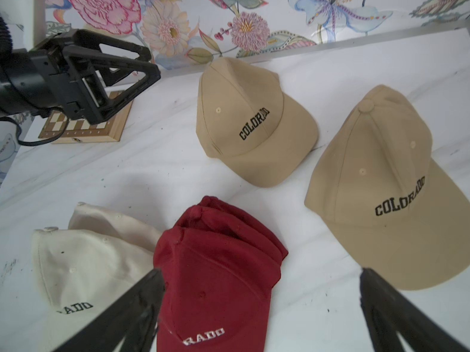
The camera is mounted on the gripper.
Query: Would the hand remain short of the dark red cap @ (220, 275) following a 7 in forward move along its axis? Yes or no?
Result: no
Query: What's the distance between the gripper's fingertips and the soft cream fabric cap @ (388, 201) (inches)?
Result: 8.8 in
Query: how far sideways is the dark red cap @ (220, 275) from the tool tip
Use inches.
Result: left by 1.8 in
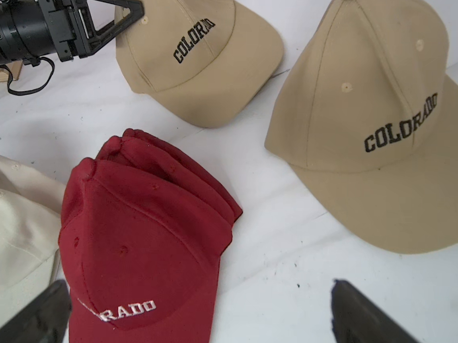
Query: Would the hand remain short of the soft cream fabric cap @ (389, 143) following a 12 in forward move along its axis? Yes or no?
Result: no
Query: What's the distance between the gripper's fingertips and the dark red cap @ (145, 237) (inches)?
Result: 5.0 in
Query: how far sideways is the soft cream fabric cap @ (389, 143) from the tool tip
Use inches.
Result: right by 6.7 in
